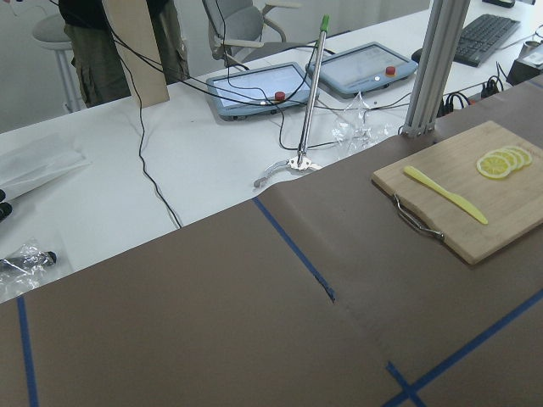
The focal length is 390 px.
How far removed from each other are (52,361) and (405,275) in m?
0.510

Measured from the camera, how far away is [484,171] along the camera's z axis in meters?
0.731

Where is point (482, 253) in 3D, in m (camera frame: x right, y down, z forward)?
(0.322, 0.072, 0.604)

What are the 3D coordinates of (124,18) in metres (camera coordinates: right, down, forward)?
(-0.370, -0.471, 0.987)

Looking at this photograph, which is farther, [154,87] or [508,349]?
[154,87]

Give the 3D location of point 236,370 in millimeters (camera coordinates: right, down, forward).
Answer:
(-46, 211, 505)

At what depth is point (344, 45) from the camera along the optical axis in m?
1.408

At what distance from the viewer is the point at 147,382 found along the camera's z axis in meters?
0.497

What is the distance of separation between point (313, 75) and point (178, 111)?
0.405 meters

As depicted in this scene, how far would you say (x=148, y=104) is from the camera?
1.163m

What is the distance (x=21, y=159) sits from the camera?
90.3cm

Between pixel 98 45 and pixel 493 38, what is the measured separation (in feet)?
4.486

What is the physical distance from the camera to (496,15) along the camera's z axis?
1540mm

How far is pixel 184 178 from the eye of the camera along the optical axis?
3.104 ft

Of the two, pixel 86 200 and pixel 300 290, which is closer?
pixel 300 290

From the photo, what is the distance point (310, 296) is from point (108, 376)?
0.288 meters

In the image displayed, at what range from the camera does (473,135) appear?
0.815 m

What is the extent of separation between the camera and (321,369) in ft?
1.648

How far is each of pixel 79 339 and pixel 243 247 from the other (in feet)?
0.879

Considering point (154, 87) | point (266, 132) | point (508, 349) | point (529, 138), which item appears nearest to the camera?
point (508, 349)

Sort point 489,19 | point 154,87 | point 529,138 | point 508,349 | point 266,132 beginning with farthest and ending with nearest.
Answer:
point 489,19 > point 154,87 > point 266,132 > point 529,138 > point 508,349

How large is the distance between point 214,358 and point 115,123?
0.824 metres

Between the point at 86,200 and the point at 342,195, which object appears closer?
the point at 342,195
